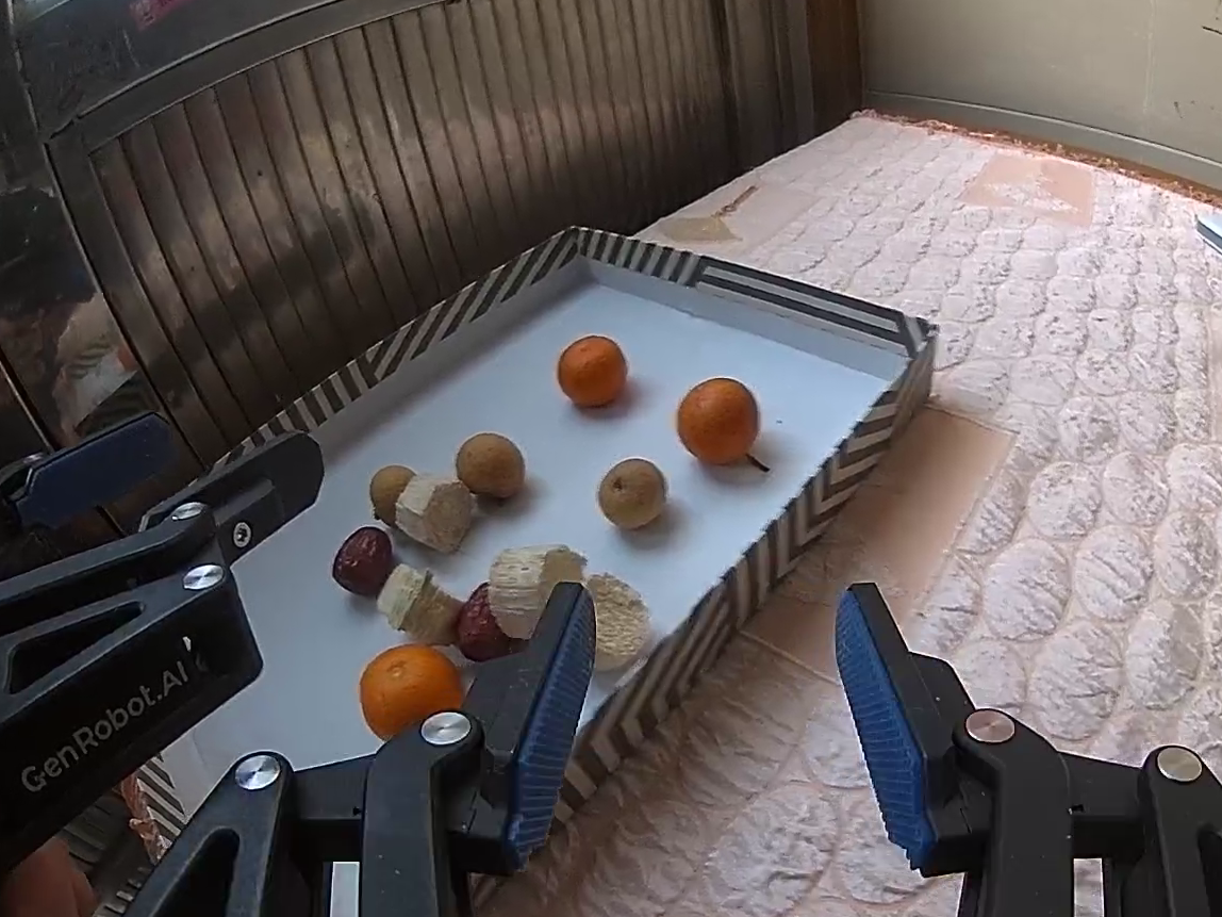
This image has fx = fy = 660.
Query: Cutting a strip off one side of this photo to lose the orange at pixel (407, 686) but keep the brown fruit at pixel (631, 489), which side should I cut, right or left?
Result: left
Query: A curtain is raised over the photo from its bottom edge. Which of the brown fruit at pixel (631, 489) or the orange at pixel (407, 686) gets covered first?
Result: the orange
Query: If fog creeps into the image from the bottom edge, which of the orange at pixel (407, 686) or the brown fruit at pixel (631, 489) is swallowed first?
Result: the orange
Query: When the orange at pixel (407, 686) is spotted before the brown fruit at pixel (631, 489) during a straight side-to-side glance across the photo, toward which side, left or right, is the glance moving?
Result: right
